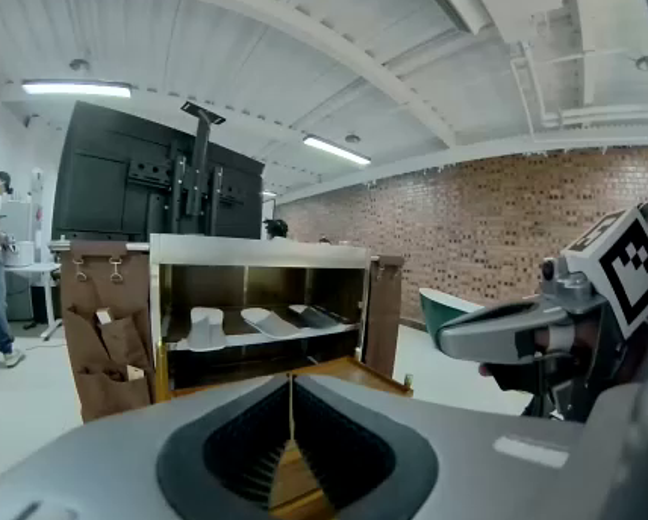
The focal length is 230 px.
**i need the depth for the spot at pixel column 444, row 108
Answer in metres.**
2.52 m

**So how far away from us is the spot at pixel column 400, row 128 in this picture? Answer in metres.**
3.07 m

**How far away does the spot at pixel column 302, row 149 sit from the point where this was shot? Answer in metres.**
3.97 m

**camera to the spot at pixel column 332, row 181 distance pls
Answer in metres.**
5.04 m

